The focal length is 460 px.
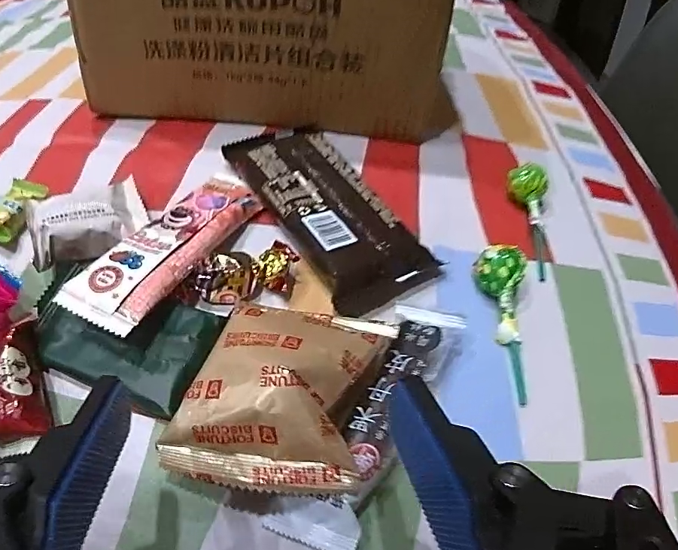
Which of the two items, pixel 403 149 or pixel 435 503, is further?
pixel 403 149

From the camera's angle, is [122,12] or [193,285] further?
[122,12]

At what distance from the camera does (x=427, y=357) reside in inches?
6.94

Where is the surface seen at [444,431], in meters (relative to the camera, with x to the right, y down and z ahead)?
(0.023, 0.033, 0.094)

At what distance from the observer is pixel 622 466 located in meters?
0.169

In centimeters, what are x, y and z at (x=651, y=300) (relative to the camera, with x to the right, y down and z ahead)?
(19.0, 1.7, 23.4)

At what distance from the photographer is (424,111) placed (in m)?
0.273

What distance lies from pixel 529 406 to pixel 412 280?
0.079m

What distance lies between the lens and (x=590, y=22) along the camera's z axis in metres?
2.406

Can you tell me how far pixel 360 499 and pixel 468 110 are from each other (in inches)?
11.62

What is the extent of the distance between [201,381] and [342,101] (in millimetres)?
194

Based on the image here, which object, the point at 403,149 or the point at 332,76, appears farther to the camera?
the point at 403,149

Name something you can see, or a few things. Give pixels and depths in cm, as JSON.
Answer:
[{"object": "dark chocolate bar", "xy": [329, 213], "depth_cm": 22.4}, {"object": "dark green packet", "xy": [133, 355], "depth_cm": 16.6}, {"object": "brown cardboard box", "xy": [261, 10], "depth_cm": 22.4}, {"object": "pink-white wafer stick", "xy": [171, 258], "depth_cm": 18.3}, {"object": "tan fortune-biscuit bag", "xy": [276, 400], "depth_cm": 13.6}]

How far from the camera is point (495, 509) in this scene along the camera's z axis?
0.074 metres

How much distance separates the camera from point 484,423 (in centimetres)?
17.9

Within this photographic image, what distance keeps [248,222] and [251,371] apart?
0.109 m

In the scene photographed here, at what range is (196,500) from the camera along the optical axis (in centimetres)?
14.5

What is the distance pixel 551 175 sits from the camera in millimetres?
297
